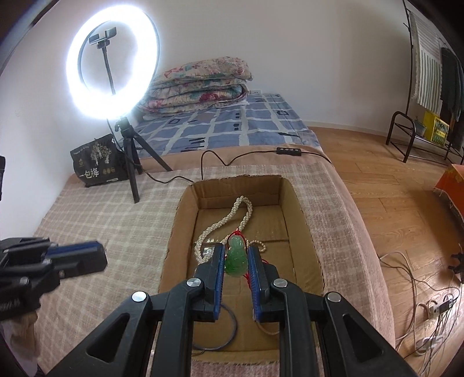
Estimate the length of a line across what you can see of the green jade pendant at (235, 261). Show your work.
True span ≈ 3.0 cm
Edges: (235, 277), (237, 235)
Span in the image = √((237 - 235)² + (277 - 235)²) = 42 px
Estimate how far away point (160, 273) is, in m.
0.248
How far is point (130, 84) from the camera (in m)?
0.244
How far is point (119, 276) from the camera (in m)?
0.244
